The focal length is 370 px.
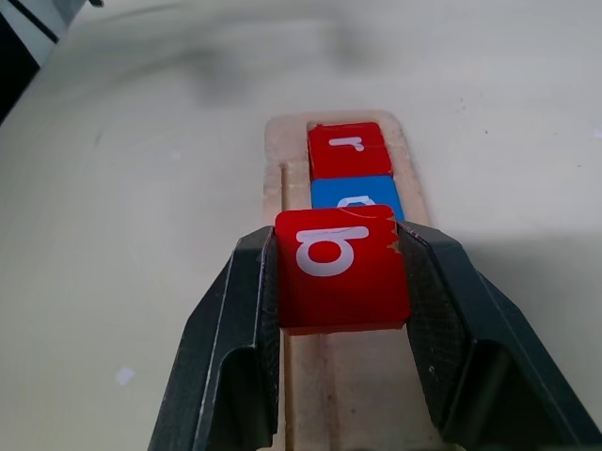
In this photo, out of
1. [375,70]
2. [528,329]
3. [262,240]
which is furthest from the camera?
[375,70]

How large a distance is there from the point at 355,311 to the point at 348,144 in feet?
0.268

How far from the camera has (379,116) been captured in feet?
0.585

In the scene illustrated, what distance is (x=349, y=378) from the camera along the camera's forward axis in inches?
4.02

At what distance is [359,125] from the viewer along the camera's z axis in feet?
0.523

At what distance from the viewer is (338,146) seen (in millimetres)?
152

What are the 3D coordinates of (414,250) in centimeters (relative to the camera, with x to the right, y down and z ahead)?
(2.7, 0.6, 8.6)

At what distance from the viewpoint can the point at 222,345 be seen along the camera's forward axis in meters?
0.061

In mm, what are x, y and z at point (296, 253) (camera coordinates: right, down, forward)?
(0, 7, 99)

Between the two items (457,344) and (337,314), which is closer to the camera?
(457,344)

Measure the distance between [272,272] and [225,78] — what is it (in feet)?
0.507

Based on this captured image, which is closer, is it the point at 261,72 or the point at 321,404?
the point at 321,404

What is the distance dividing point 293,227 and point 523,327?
59mm

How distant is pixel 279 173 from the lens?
160 millimetres

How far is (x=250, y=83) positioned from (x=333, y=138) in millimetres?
74

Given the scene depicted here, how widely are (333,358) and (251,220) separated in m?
0.063

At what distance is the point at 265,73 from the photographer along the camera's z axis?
0.206 meters

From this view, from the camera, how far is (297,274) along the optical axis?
0.097 metres

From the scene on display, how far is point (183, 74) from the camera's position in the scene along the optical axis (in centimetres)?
20.9

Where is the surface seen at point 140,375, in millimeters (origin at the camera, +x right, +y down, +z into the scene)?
(-47, 45, 111)

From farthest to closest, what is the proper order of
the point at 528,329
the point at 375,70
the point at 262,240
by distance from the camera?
1. the point at 375,70
2. the point at 262,240
3. the point at 528,329

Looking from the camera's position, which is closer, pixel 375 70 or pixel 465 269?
pixel 465 269
